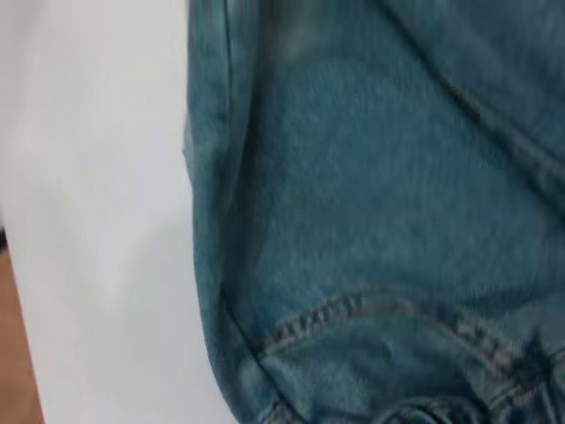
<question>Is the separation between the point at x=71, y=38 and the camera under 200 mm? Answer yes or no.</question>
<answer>No</answer>
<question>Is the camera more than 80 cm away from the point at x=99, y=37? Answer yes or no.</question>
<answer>No</answer>
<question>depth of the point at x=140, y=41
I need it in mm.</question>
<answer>347 mm</answer>
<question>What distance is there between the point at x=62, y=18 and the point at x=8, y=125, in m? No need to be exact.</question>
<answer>0.08 m</answer>
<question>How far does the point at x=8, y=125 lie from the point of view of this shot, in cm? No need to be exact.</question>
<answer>37 cm</answer>
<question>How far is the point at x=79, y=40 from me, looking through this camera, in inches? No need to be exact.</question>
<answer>15 in</answer>
